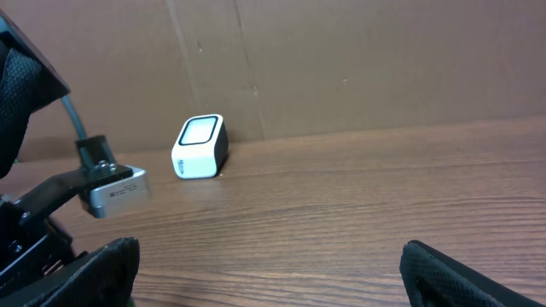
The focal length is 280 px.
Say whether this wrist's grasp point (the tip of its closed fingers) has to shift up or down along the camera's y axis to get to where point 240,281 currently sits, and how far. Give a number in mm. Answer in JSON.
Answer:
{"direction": "down", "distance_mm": 110}

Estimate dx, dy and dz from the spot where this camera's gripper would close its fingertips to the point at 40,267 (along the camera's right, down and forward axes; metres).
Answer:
(-0.136, 0.033, 0.067)

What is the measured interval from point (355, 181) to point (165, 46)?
49.2cm

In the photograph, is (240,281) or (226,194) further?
(226,194)

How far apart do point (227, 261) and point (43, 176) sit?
2.132ft

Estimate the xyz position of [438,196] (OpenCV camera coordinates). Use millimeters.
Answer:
(226, 60, 371)

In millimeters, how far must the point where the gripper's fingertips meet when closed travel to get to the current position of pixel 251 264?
254

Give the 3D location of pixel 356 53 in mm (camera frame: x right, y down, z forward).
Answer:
(167, -194, 540)

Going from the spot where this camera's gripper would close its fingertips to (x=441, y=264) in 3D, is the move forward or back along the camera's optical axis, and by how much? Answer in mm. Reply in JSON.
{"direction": "back", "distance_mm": 21}

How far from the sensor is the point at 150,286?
0.323m

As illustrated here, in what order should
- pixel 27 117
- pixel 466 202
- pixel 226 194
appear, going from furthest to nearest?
pixel 226 194 → pixel 466 202 → pixel 27 117

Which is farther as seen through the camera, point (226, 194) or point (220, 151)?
point (220, 151)

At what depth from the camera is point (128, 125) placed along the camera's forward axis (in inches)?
28.61

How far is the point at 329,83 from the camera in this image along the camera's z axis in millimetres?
575

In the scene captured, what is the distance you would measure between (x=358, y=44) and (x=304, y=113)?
17.5 centimetres

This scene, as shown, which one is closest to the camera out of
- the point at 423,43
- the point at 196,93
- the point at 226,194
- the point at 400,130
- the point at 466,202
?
the point at 466,202

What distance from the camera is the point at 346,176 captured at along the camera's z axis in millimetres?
456

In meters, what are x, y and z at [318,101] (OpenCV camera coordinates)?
(0.103, -0.110, 0.596)

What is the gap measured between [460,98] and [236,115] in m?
0.465

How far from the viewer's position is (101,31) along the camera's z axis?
2.052 feet

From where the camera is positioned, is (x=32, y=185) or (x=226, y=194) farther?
(x=32, y=185)

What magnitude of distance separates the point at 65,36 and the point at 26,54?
2.143ft

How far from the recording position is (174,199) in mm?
488

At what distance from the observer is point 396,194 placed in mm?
391

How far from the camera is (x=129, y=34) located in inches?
24.24

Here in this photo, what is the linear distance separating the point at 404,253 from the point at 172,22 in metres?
0.634

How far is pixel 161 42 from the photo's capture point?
0.608 meters
